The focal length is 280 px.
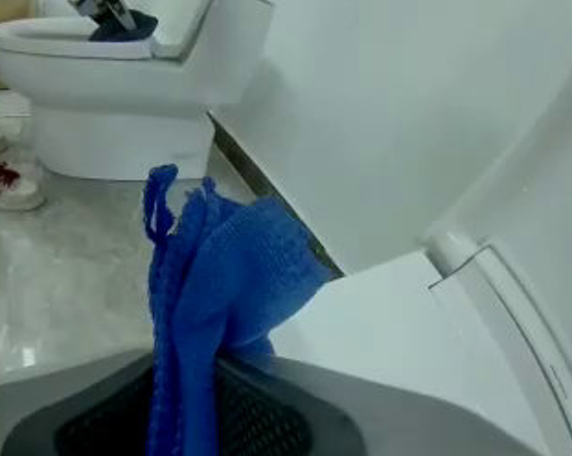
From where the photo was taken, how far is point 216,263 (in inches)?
3.82

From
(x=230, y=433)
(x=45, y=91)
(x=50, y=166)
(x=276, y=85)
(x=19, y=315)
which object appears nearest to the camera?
(x=230, y=433)

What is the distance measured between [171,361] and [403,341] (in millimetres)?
177

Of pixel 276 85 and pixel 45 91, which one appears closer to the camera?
pixel 45 91

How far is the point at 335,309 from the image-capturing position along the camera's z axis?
0.200 m

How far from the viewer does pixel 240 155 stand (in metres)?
1.063

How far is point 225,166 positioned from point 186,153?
8.02 inches

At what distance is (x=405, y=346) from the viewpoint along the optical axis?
204 millimetres

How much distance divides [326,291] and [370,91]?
25.24 inches

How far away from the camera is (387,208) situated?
0.708 metres

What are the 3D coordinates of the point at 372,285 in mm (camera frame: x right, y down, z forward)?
(69, 45, 229)

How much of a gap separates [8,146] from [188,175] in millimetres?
696

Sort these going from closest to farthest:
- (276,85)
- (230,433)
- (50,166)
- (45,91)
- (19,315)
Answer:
(230,433), (19,315), (45,91), (50,166), (276,85)

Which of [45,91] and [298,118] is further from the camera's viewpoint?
[298,118]

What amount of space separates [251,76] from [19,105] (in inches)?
42.35

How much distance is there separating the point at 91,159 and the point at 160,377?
2.773 ft

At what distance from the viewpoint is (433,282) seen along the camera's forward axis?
0.259m

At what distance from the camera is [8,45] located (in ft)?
1.127

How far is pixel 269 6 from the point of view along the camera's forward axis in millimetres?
631

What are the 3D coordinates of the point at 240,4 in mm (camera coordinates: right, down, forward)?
(-76, -562, 581)

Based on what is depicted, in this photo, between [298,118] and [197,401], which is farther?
[298,118]

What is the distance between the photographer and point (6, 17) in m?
0.629

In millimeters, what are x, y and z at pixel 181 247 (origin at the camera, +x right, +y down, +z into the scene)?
(-37, 7, 94)
